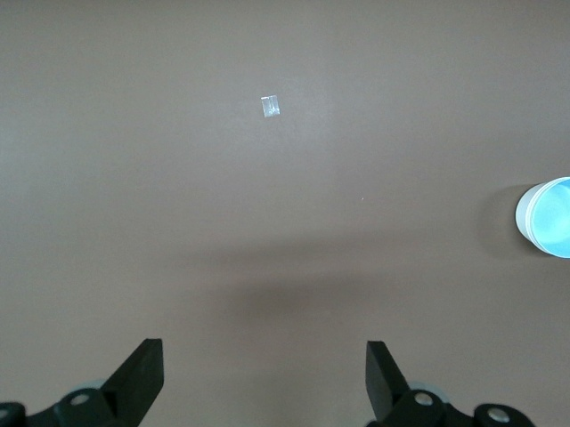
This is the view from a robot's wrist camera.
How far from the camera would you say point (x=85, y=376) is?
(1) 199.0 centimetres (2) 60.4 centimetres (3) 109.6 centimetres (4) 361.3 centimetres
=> 2
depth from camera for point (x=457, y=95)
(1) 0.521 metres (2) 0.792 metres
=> 1
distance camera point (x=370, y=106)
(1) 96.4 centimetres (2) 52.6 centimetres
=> 2
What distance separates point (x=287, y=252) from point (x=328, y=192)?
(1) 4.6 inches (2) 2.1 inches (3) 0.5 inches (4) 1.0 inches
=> 1
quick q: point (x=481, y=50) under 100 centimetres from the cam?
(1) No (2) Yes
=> 2
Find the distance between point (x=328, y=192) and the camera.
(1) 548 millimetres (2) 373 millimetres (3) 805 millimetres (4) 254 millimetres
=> 1
